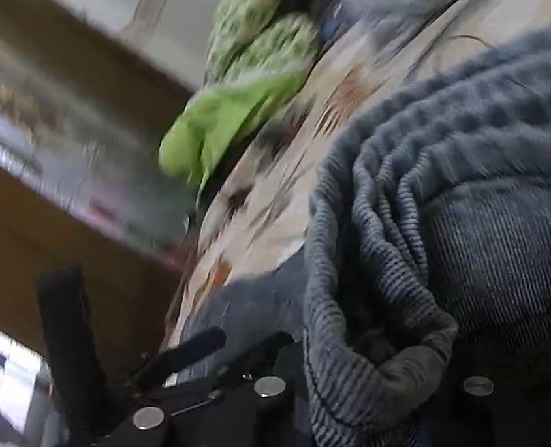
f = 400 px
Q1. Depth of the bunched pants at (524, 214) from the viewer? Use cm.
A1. Approximately 9.8cm.

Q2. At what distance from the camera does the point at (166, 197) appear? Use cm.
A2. 125.8cm from the camera.

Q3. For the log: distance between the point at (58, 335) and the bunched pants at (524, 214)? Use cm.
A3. 20.3cm or so.

